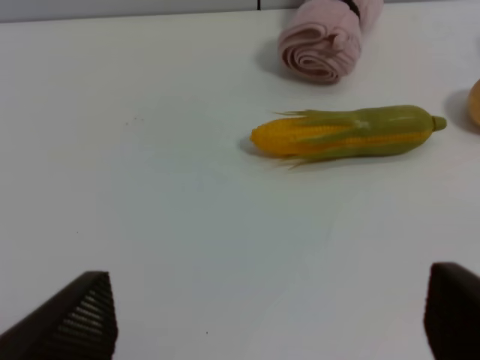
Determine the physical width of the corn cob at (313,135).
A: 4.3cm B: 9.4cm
A
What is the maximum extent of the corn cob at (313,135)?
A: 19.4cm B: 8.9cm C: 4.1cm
A
